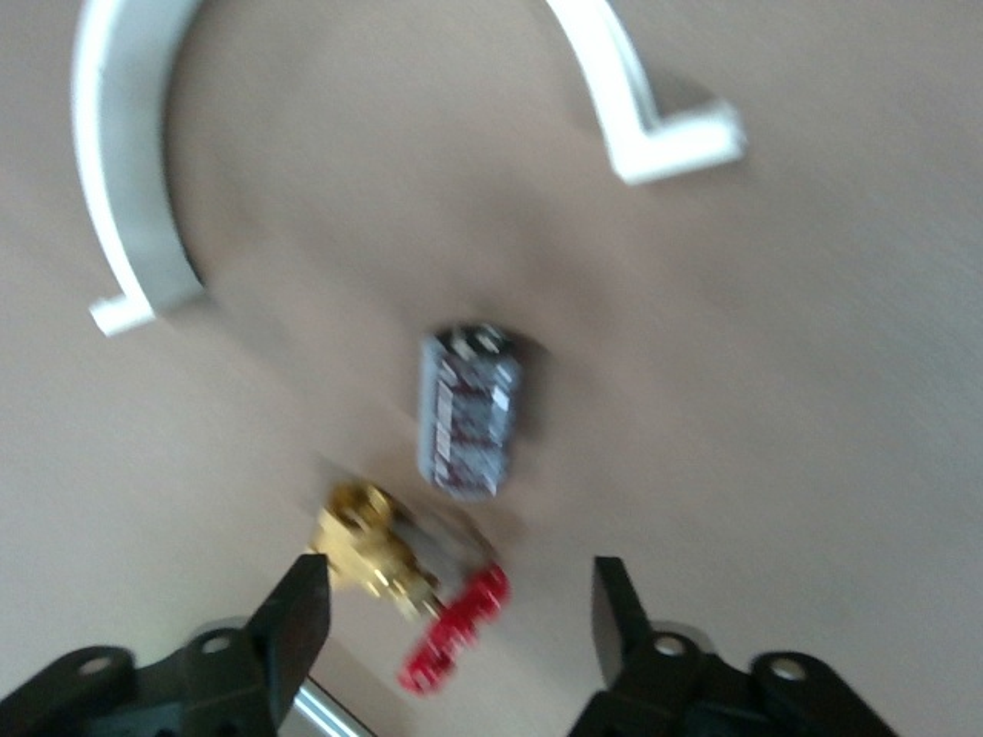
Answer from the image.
(1) gripper pushed 1 cm where it points... still short of the red handwheel at (456, 625)? Format: JSON
Solution: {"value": true}
(2) If the end effector should aim straight at the red handwheel at (456, 625), what in-plane move is needed (centimetres)? Format: JSON Use signs: + is left and up.
Solution: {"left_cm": 0.3, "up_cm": -2.1}
